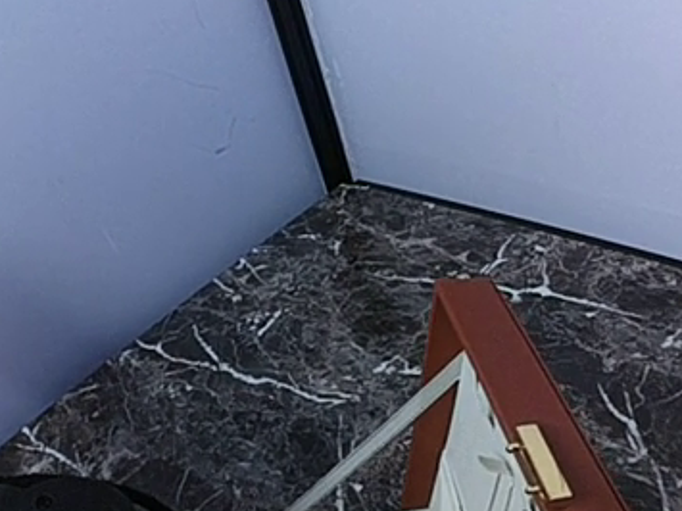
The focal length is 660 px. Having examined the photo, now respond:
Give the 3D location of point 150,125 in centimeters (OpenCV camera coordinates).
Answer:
(-21.9, -14.8, 72.6)

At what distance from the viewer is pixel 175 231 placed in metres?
0.78

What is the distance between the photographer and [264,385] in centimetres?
59.8

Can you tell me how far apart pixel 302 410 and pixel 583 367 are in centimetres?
24.0

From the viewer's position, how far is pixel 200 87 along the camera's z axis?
0.76m

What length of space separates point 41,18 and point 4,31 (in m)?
0.04

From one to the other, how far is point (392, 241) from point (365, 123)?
0.603 feet

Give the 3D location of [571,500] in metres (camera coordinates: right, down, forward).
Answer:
(0.073, 0.078, 0.191)

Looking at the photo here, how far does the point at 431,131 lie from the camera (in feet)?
2.50

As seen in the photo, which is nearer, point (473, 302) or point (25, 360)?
point (473, 302)

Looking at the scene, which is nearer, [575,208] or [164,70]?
[575,208]

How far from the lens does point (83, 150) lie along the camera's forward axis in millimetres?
675

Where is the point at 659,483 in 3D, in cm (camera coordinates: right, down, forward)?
(21.9, 15.8, 39.9)

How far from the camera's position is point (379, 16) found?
2.349ft

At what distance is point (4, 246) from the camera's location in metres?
0.63

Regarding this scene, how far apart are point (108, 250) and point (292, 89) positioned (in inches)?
12.74

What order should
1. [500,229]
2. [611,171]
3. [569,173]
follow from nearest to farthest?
[611,171] < [569,173] < [500,229]

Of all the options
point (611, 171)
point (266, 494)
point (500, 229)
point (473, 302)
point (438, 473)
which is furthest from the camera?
point (500, 229)

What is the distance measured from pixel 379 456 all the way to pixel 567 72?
38.9 cm

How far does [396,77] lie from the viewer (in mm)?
752

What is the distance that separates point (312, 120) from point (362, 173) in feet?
0.33

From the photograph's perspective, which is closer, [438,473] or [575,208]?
[438,473]

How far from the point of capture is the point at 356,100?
82.8cm
